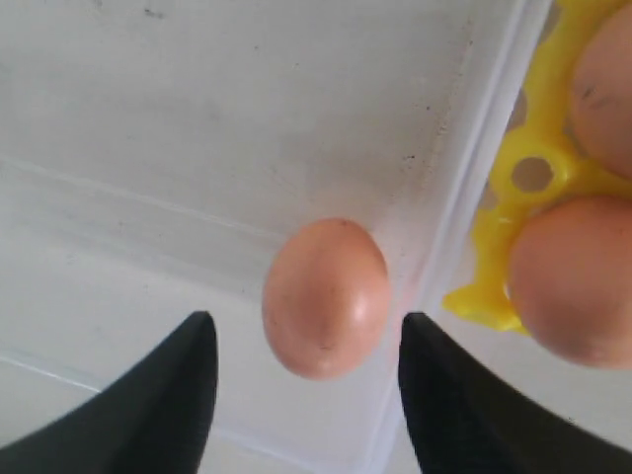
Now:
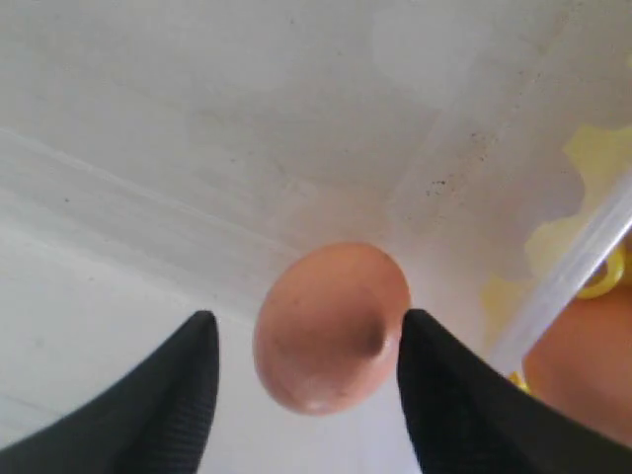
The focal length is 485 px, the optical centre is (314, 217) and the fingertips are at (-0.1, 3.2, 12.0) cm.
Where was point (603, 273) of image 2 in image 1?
[549, 174]
